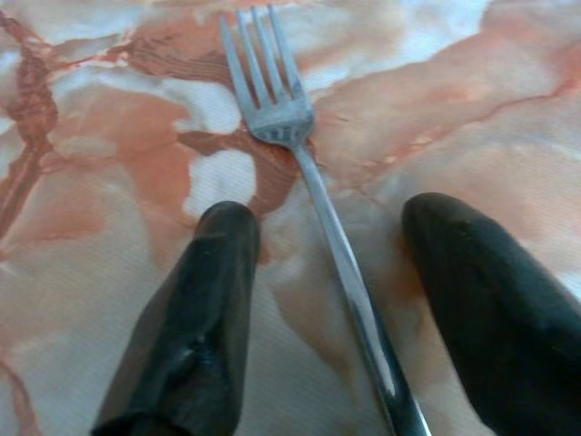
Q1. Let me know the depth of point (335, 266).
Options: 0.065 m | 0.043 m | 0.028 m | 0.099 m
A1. 0.099 m

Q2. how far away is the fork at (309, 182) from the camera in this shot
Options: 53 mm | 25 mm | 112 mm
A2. 112 mm

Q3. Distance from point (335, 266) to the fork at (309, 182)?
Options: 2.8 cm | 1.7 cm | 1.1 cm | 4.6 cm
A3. 2.8 cm

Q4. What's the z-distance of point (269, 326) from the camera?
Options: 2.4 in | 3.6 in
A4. 3.6 in

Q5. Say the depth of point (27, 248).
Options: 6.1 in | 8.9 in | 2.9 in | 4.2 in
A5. 4.2 in

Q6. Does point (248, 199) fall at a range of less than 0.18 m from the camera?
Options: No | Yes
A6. Yes

